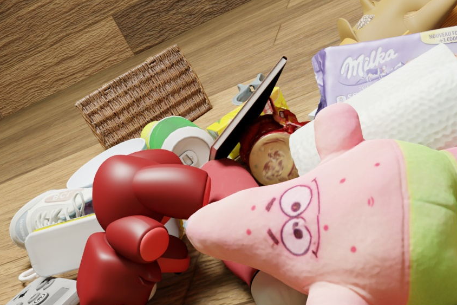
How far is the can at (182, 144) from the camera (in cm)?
80.4
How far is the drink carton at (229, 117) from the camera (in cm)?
80.7
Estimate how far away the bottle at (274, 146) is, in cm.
63.2
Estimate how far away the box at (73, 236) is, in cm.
63.7
